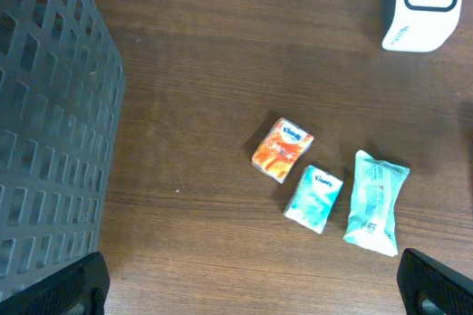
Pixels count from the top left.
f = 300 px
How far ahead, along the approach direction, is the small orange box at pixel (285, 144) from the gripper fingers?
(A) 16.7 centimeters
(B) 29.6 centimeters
B
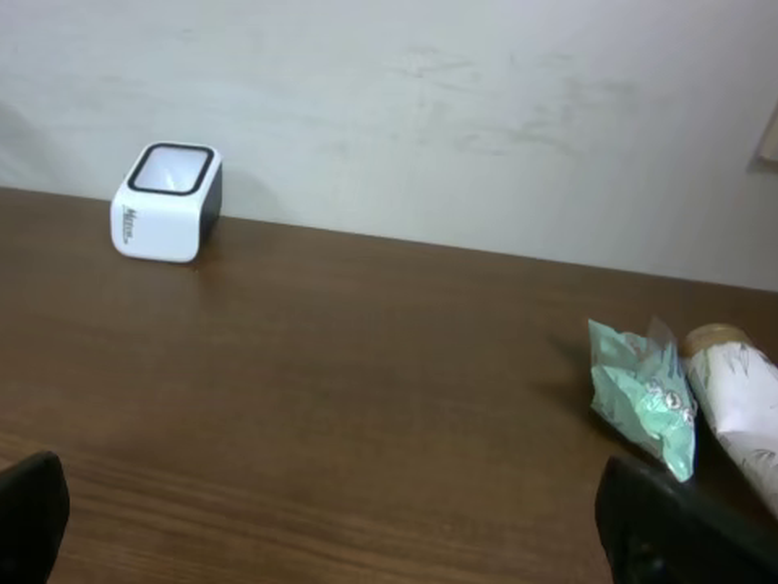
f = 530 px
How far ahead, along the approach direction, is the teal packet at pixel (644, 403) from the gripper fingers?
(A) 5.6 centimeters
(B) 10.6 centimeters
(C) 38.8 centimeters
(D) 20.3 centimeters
D
